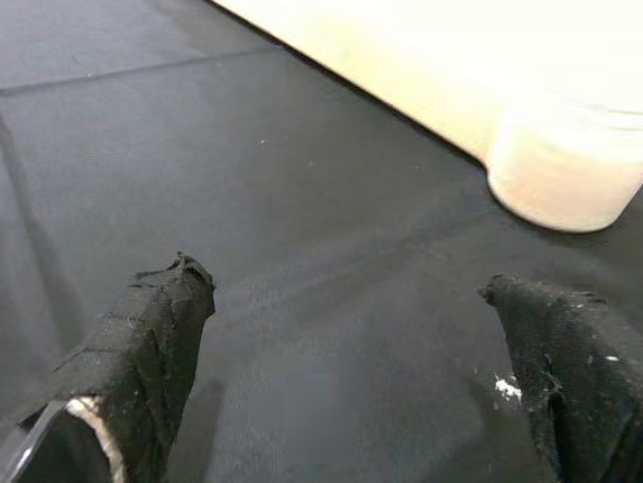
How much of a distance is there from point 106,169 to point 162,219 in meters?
0.05

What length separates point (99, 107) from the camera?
0.824 feet

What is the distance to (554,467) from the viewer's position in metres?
0.08

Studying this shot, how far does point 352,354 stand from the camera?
146 millimetres

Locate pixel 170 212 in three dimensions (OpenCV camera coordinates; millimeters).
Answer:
(-64, -12, 192)

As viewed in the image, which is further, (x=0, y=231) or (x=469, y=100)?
(x=469, y=100)

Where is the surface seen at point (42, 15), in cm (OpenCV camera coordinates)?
(-21.3, -17.2, 34.2)

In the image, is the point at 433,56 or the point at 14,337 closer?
the point at 14,337

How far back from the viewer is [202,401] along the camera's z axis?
132mm

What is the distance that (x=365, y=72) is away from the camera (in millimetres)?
268

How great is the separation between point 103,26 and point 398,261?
29.9cm

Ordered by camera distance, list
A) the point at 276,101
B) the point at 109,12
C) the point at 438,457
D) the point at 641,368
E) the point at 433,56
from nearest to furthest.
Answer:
the point at 641,368 < the point at 438,457 < the point at 433,56 < the point at 276,101 < the point at 109,12

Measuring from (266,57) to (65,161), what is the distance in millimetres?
153

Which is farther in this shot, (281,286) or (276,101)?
(276,101)

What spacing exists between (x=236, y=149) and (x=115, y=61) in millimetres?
133

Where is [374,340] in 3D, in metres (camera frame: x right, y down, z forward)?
(0.017, 0.032, 0.150)

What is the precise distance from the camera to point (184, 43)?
0.32 m

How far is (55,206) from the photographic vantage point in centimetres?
19.0

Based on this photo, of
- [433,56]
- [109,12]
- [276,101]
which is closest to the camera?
[433,56]

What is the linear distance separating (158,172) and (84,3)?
0.25 m

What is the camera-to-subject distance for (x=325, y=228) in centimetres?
18.9

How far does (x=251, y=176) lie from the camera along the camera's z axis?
8.38 inches

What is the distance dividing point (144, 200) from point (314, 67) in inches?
6.31
